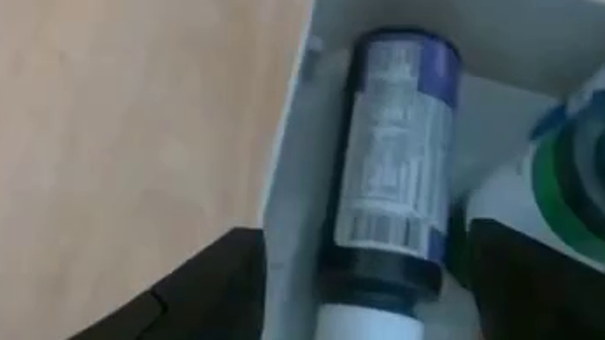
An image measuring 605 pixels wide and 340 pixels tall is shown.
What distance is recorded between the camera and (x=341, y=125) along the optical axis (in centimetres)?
17.2

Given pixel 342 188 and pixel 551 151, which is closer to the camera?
pixel 551 151

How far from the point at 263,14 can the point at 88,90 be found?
2.61 inches

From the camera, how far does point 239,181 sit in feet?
0.591

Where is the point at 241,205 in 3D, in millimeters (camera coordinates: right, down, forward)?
(-19, 11, 177)

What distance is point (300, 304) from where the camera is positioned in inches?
6.58

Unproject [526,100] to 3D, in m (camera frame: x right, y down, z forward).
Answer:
(0.077, -0.024, 0.192)

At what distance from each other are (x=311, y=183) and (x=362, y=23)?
5.3 centimetres

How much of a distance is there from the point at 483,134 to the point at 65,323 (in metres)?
0.139

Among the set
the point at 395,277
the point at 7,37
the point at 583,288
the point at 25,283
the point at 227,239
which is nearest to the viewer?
the point at 583,288

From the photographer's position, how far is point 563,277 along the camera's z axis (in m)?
0.079

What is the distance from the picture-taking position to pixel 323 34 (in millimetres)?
177

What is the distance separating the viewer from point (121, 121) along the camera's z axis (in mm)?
181

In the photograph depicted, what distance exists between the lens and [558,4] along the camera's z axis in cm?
15.7

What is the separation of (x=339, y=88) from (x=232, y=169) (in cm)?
4.5

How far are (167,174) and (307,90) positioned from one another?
53mm

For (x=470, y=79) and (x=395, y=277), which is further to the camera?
(x=470, y=79)

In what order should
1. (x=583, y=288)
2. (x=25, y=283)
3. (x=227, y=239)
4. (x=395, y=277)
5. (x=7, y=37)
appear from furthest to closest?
(x=7, y=37) → (x=25, y=283) → (x=395, y=277) → (x=227, y=239) → (x=583, y=288)

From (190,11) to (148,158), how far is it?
2.27 inches

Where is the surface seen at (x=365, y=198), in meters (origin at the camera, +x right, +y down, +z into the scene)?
(0.016, 0.007, 0.144)

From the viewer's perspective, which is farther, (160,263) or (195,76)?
(195,76)

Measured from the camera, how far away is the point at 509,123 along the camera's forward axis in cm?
18.8

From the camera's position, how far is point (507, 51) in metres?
0.179
